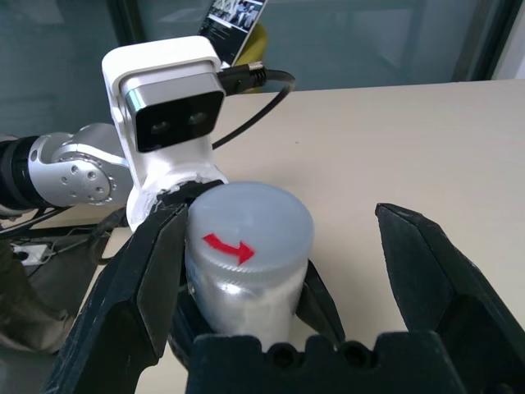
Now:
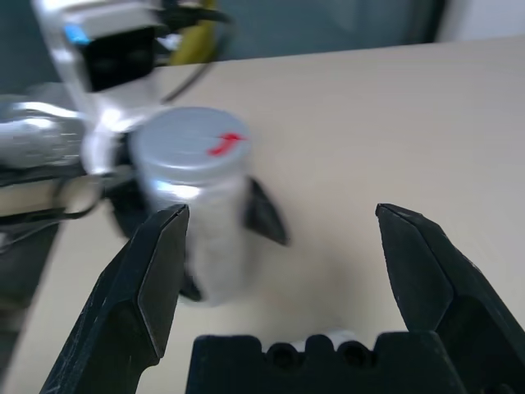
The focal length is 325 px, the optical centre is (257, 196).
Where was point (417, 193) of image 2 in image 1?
[483, 254]
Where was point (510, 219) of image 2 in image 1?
out of view
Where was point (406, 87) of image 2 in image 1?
[464, 129]
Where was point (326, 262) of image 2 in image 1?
[376, 331]
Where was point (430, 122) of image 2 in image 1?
[494, 171]
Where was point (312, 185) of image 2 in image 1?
[360, 235]
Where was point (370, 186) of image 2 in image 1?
hidden
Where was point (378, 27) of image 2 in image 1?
[428, 63]
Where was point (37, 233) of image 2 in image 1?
[76, 247]
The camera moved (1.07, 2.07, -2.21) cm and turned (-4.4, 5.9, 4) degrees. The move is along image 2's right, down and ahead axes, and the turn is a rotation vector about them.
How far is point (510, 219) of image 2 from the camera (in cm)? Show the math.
Same point in image 1: out of view, so can't triangulate
Depth ≈ 31.5 cm
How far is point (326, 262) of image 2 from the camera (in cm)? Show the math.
Same point in image 1: (376, 331)
Lens distortion: small
Corrected for the turn = (376, 331) rotated by (4.4, -5.9, -4) degrees = (344, 292)
Parallax in y = 292 - 262 = 30 px
Pixels from centre = 292 - 196 = 96 px
Depth = (focal length * move down - pixels from centre * move ahead) / parallax = (325 * 2.07 - 96 * (-2.21)) / 30 = (672.75 - (-212.16)) / 30 = 884.91 / 30 = 29.5 cm
